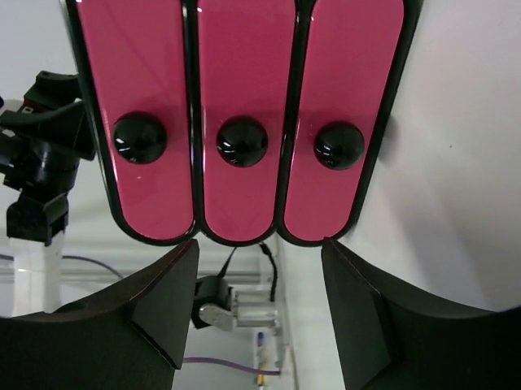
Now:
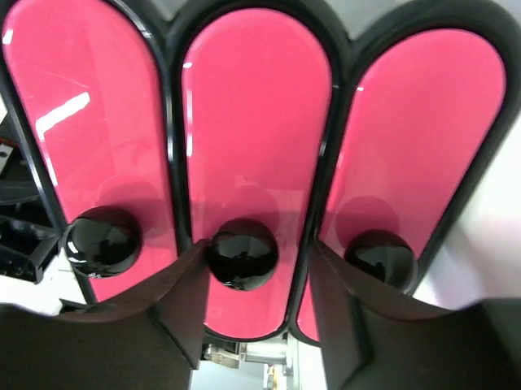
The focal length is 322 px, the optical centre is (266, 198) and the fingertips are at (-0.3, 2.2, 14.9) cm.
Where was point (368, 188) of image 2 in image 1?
[325, 92]
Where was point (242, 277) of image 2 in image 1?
[242, 153]
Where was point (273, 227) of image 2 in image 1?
[263, 122]
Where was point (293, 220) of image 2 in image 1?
[276, 118]
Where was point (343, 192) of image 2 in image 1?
[309, 96]
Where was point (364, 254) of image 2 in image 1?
[327, 136]
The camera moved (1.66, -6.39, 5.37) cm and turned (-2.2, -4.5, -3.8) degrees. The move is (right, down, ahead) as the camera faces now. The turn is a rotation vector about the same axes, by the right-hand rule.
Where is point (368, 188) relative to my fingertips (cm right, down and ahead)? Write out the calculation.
In image 1: (325, 92)
Lens distortion: small
Corrected for the turn = (325, 92) rotated by (2.2, 4.5, 3.8) degrees = (360, 81)
Parallax in y = 81 − 188 = -107 px
Pixels from centre = 81 − 198 = -117 px
Depth = (focal length × move down − pixels from centre × move ahead) / parallax = (322 × (-6.39) − (-117) × 5.37) / (-107) = (-2057.58 − (-628.29)) / (-107) = -1429.29 / (-107) = 13.4 cm
Right of the camera = (x − centre x) × depth / focal length = (368 − 266) × 13.4 / 322 = 4.2 cm
Down from the camera = (y − centre y) × depth / focal length = (188 − 198) × 13.4 / 322 = -0.4 cm
Offset = (right, down, depth) − fingertips = (4.2, -0.4, 13.4) − (-0.3, 2.2, 14.9) = (4.5, -2.6, -1.5) cm
Would closing now pinch that exact spot? no
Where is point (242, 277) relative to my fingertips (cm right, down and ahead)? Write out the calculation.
In image 1: (242, 153)
Lens distortion: small
Corrected for the turn = (242, 153) rotated by (2.2, 4.5, 3.8) degrees = (271, 140)
Parallax in y = 140 − 277 = -137 px
Pixels from centre = 140 − 198 = -58 px
Depth = (focal length × move down − pixels from centre × move ahead) / parallax = (322 × (-6.39) − (-58) × 5.37) / (-137) = (-2057.58 − (-311.46)) / (-137) = -1746.12 / (-137) = 12.7 cm
Right of the camera = (x − centre x) × depth / focal length = (242 − 266) × 12.7 / 322 = -0.9 cm
Down from the camera = (y − centre y) × depth / focal length = (277 − 198) × 12.7 / 322 = 3.1 cm
Offset = (right, down, depth) − fingertips = (-0.9, 3.1, 12.7) − (-0.3, 2.2, 14.9) = (-0.6, 0.9, -2.2) cm
Would closing now pinch that exact spot? yes
